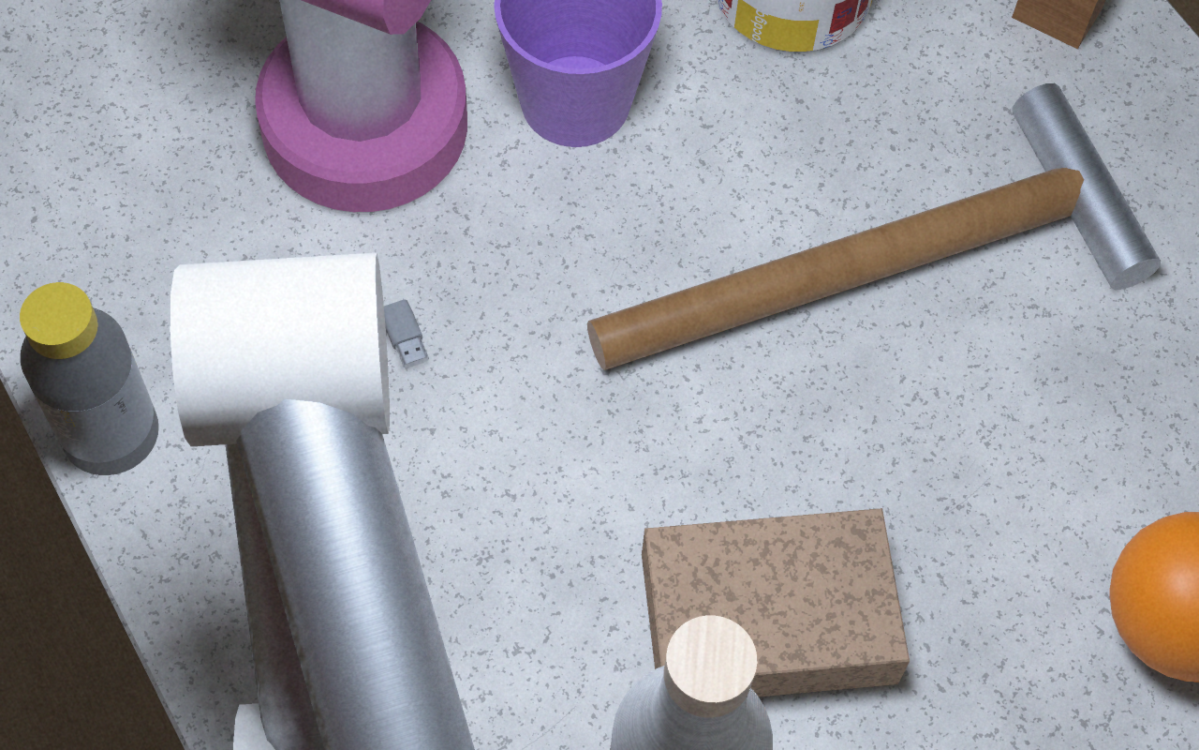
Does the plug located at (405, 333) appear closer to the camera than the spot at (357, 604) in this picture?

no

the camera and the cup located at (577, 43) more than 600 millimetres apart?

yes

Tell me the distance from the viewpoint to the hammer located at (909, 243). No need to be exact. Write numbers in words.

nine hundred sixty-seven millimetres

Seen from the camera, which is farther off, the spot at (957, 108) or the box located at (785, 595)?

the spot at (957, 108)

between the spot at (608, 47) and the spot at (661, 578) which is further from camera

the spot at (608, 47)

